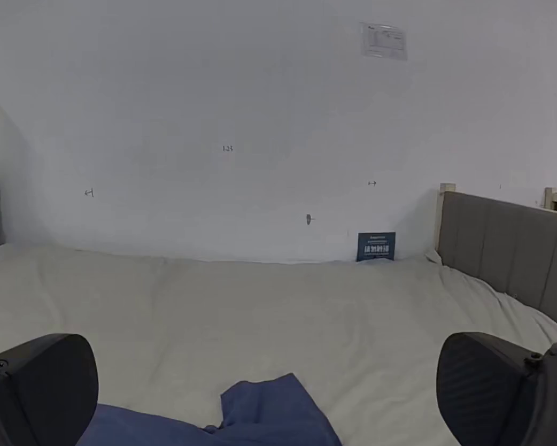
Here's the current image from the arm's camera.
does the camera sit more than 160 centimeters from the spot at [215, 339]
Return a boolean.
False

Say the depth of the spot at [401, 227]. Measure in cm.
128.7 centimeters.

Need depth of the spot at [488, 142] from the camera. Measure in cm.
123.8 centimeters.

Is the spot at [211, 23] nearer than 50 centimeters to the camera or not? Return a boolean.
False

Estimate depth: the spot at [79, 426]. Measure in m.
0.063 meters.

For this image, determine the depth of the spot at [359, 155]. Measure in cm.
121.8 centimeters.

